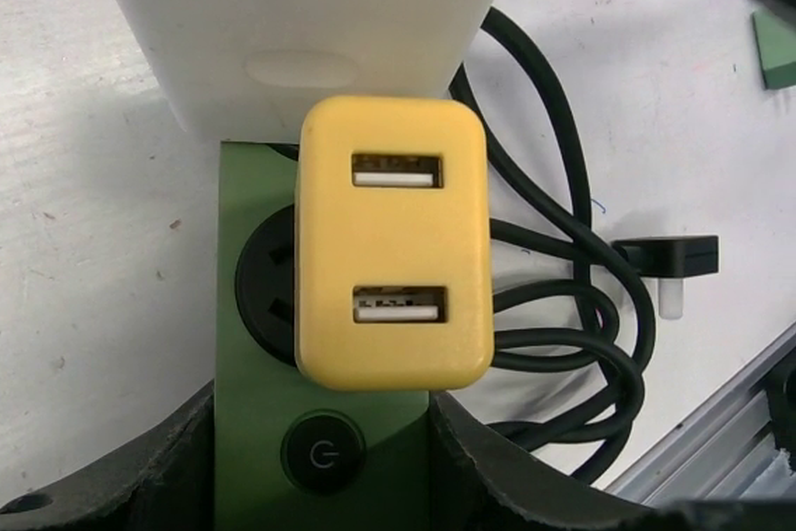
In the picture, would the yellow plug be moved right or left to get to the white adapter? Left.
What vertical direction in the picture is the white adapter from the yellow plug, up or down? Up.
Is the width of the yellow plug smaller than 0.01 m? True or false? False.
